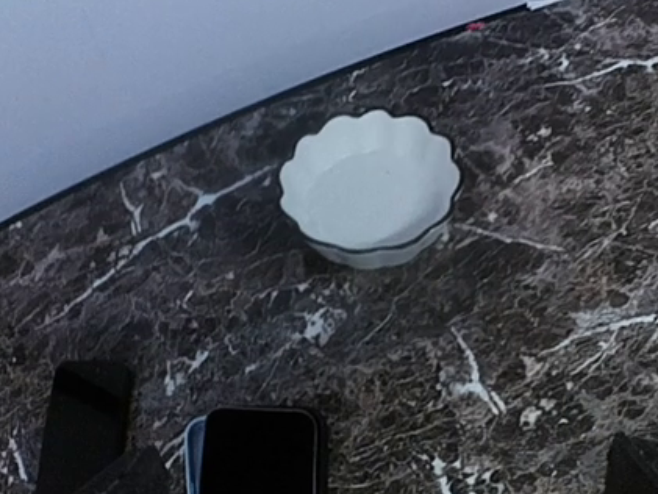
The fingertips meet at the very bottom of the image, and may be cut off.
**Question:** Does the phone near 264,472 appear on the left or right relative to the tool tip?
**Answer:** Left

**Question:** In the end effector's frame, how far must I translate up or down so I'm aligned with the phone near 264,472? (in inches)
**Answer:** Down by 7 inches

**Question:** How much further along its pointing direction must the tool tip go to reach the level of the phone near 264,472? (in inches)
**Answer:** Around 5 inches

